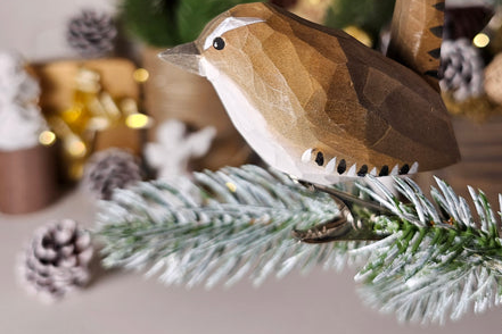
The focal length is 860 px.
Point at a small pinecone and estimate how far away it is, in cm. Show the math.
Location: (56, 260)
Endpoints: (31, 292), (80, 227)
Size in pixels = √((80 − 31)² + (292 − 227)²) = 81 px
True size ≈ 3.8 cm
Depth = focal length × true size / size in pixels = 860 × 3.8 / 81 = 40.3 cm
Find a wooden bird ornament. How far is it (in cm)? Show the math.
Location: (329, 91)
Endpoints: (161, 55), (447, 116)
Size in pixels = √((447 − 161)² + (116 − 55)²) = 292 px
True size ≈ 9.9 cm
Depth = focal length × true size / size in pixels = 860 × 9.9 / 292 = 29.2 cm
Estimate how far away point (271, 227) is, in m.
0.305
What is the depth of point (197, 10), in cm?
49.4
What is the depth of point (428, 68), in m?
0.315
